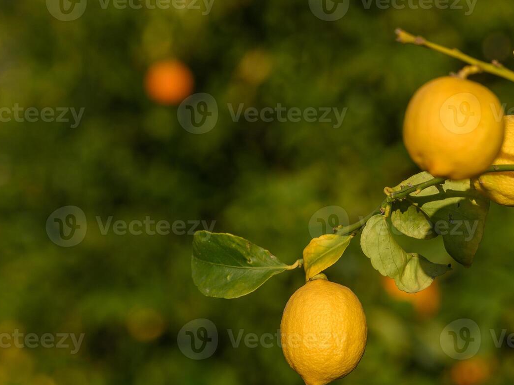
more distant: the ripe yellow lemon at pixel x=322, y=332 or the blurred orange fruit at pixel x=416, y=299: the blurred orange fruit
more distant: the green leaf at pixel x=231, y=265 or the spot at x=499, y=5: the spot at x=499, y=5
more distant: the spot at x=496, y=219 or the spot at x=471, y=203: the spot at x=496, y=219
